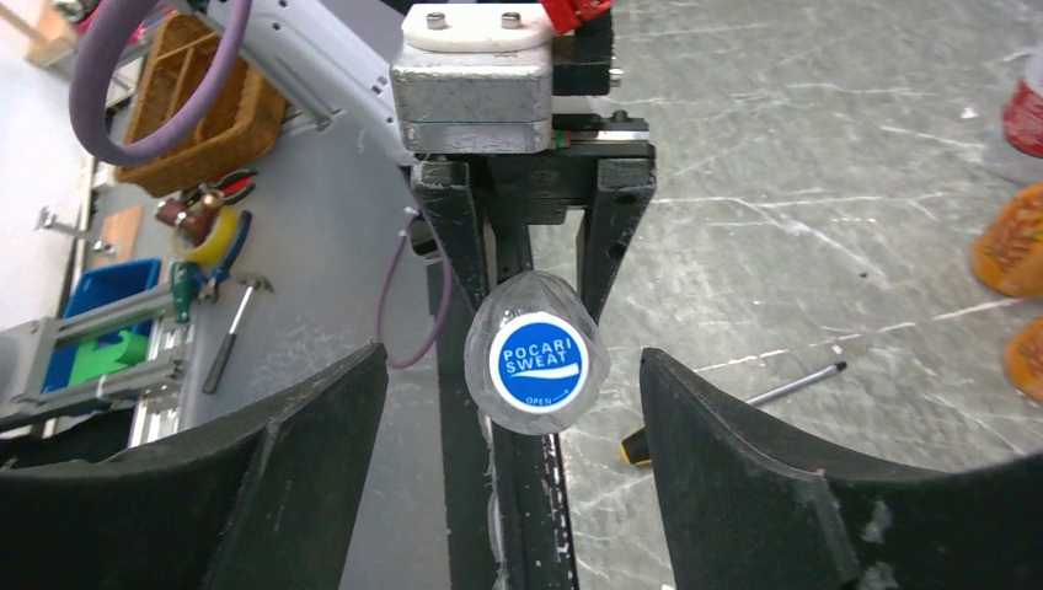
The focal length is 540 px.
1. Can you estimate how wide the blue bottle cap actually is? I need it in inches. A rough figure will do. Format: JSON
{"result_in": 1}
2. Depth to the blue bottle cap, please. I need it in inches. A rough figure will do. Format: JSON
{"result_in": 6}
